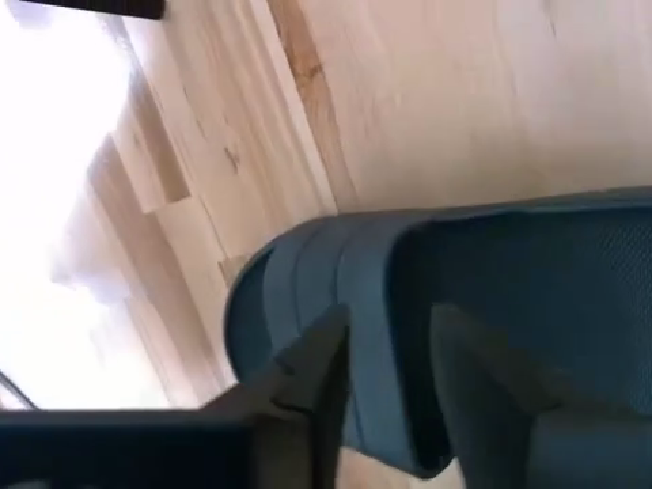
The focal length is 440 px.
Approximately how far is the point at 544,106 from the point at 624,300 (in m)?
0.076

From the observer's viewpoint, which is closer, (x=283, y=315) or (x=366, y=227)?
(x=366, y=227)

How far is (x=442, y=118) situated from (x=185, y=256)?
176mm

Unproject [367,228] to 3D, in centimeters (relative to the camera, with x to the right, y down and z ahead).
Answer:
(1.5, -0.6, 15.8)

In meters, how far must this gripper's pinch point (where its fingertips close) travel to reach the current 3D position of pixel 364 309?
0.040

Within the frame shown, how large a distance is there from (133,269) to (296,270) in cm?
17.7

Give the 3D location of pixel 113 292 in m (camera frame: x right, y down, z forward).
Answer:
(-0.151, 0.035, 0.325)

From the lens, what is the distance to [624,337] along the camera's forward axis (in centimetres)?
12.9

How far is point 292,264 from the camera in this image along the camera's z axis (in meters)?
0.176

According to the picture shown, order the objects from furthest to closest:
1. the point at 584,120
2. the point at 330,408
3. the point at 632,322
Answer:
the point at 584,120, the point at 632,322, the point at 330,408

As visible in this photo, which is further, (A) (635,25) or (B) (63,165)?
(B) (63,165)

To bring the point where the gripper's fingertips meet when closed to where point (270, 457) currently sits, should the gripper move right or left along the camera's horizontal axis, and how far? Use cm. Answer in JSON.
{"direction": "left", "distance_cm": 2.3}

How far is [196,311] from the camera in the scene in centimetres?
28.8

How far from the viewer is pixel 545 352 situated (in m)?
0.140

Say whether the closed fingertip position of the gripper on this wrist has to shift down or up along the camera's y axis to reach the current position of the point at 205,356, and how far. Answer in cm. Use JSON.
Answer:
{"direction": "down", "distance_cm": 5.4}

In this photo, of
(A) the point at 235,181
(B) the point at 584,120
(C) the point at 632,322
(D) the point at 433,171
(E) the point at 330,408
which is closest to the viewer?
(E) the point at 330,408

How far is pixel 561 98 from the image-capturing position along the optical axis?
0.155 meters

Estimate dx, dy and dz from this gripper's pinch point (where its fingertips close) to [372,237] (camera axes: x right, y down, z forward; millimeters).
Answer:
(-2, -23, 43)

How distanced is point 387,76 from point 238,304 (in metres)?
0.127

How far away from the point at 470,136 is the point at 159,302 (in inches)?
8.98

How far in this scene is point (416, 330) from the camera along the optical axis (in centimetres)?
15.0

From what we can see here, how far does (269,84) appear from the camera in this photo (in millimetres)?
213

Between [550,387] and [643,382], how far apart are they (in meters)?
0.097

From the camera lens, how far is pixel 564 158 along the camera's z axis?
0.161 metres

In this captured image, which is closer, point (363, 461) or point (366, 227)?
point (366, 227)

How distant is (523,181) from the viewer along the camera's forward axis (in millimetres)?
170

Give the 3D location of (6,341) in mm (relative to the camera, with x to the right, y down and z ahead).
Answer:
(-298, 91, 430)
